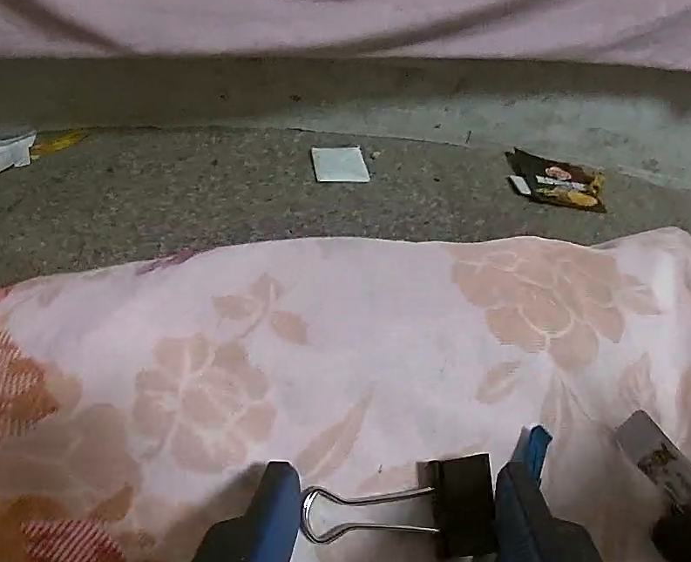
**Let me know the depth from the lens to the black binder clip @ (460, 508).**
Its depth is about 4.5 inches.

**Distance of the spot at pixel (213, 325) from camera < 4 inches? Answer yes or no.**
no

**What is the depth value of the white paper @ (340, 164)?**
Close to 38.7 inches.

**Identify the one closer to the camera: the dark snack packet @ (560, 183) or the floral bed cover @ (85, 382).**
That would be the floral bed cover.

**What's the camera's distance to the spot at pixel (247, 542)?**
Roughly 3.3 inches from the viewpoint.

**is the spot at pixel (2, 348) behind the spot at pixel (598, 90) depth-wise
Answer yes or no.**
no

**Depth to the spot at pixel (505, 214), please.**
Roughly 38.4 inches from the viewpoint.

